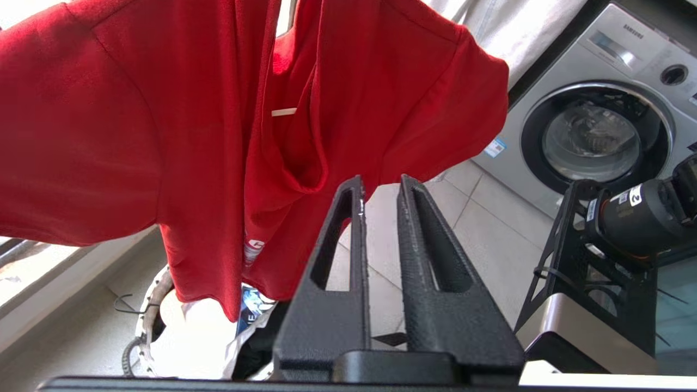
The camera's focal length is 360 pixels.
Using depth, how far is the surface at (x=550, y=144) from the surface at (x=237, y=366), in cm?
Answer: My estimate is 128.5 centimetres.
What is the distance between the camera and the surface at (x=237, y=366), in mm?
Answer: Maybe 801 millimetres.
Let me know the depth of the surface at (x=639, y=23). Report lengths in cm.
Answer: It's about 102.8 centimetres away.
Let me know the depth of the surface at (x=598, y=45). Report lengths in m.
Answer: Around 1.106 metres.
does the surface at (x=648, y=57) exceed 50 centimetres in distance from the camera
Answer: Yes
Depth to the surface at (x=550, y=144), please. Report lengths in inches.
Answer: Depth: 52.4 inches.
